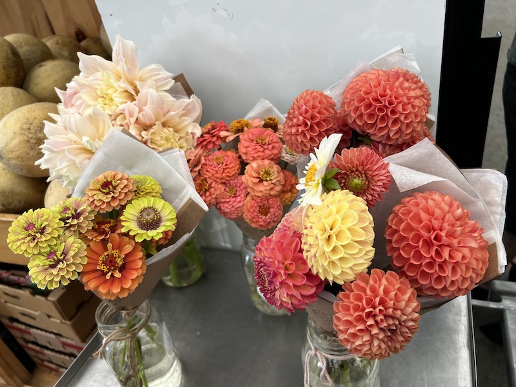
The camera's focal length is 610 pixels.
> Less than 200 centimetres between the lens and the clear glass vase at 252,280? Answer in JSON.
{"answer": true}
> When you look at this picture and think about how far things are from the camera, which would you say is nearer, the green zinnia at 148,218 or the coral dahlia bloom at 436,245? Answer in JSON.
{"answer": "coral dahlia bloom"}
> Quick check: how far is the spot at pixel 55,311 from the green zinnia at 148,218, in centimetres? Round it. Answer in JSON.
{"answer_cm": 55}
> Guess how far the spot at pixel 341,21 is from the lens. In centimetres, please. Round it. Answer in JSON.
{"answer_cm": 86}
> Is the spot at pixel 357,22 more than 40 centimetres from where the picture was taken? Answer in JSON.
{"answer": true}
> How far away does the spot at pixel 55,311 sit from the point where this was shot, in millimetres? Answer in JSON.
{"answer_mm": 1141}
